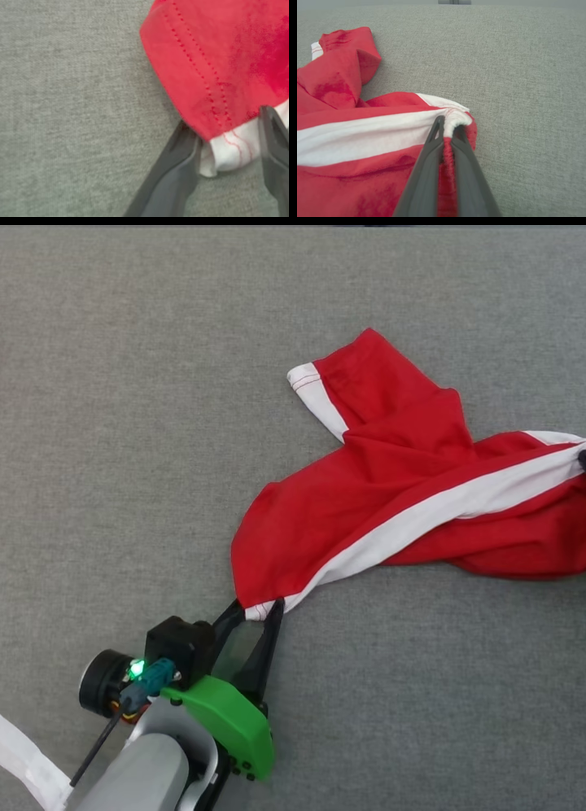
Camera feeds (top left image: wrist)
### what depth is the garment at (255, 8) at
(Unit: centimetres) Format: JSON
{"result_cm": 10.3}

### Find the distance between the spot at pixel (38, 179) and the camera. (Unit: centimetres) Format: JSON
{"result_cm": 9.8}

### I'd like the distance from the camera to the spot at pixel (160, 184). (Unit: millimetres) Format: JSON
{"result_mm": 74}

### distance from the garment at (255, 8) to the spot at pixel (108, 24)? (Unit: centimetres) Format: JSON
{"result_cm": 6.7}

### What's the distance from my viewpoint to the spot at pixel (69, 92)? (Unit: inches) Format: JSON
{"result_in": 4.5}

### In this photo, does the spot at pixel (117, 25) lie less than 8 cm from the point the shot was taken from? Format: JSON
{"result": false}

